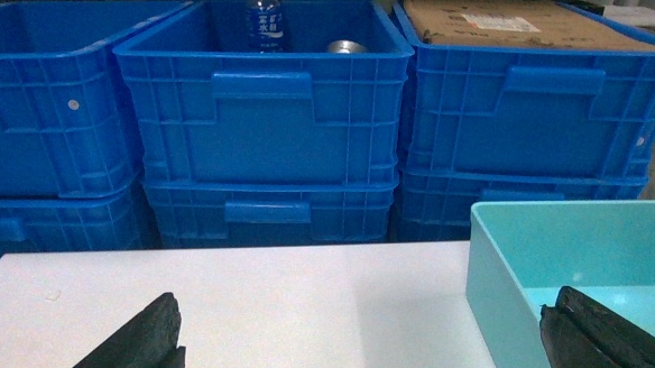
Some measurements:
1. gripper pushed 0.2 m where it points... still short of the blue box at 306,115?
Yes.
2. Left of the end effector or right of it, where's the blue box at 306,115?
Left.
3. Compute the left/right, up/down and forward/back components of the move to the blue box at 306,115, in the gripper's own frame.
Left 0.029 m; down 0.104 m; forward 0.397 m.
